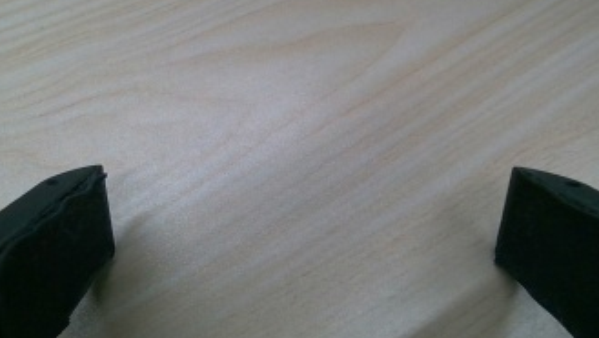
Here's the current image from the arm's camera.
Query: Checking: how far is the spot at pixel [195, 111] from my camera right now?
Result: Around 112 millimeters.
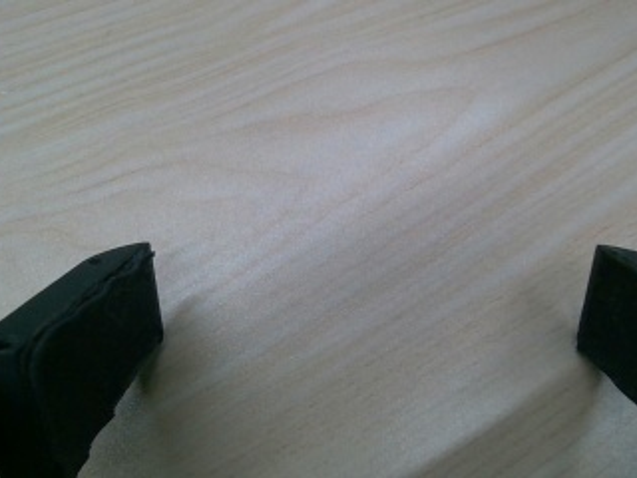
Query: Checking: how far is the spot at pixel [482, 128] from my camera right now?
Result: Around 121 millimeters.
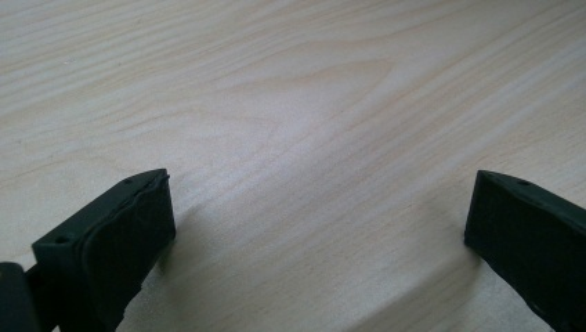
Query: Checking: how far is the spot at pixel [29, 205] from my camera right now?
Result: Around 100 millimeters.
